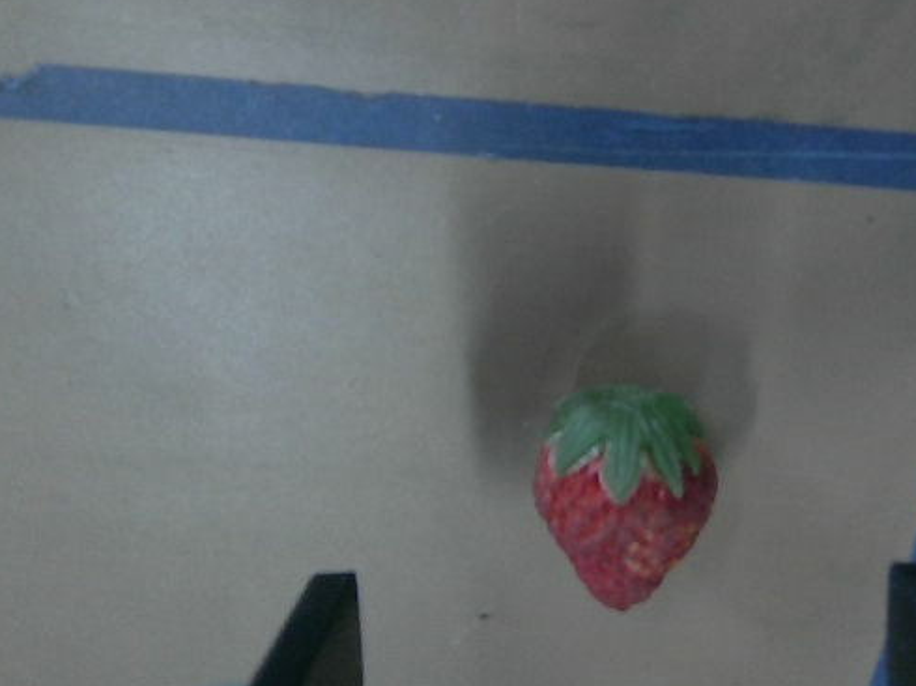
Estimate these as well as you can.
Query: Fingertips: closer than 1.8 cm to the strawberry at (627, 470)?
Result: no
